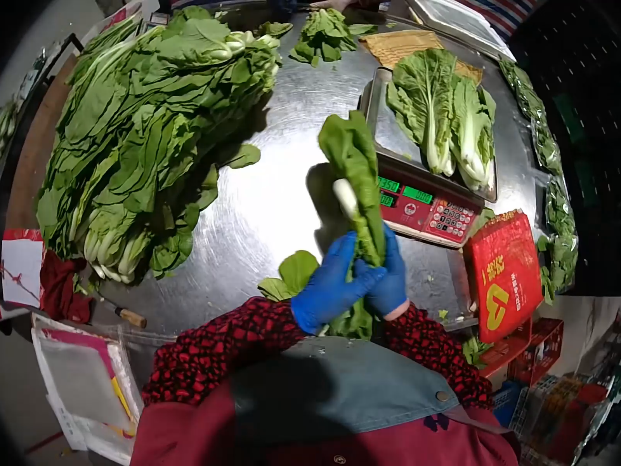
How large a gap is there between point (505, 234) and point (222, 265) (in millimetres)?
727

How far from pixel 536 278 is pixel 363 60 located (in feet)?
2.81

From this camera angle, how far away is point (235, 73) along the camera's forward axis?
0.30 m

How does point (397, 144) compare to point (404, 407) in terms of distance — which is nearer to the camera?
point (404, 407)

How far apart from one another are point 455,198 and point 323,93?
0.40 m

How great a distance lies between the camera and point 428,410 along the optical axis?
0.565 ft

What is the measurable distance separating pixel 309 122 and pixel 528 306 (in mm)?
817

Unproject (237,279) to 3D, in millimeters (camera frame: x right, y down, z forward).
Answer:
(-143, 88, 445)

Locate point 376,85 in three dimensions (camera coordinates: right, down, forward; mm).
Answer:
(132, -313, 418)

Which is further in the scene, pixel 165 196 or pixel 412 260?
pixel 412 260

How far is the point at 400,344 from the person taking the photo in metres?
0.32

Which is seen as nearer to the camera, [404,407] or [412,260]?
[404,407]

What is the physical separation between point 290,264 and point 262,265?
5.8 centimetres

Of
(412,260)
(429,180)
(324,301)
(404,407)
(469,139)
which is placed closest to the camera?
(404,407)

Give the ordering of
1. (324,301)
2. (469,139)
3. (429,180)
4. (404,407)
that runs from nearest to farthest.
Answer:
1. (404,407)
2. (324,301)
3. (469,139)
4. (429,180)

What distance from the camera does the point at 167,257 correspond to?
1.390ft

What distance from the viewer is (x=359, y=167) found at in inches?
12.71

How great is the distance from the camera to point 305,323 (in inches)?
10.23

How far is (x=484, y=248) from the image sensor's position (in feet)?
1.56

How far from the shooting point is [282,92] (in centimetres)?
51.2

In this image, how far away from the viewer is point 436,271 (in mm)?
483

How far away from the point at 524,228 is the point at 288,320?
741 mm

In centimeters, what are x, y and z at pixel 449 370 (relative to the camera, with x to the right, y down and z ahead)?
(21.1, 20.8, 27.5)
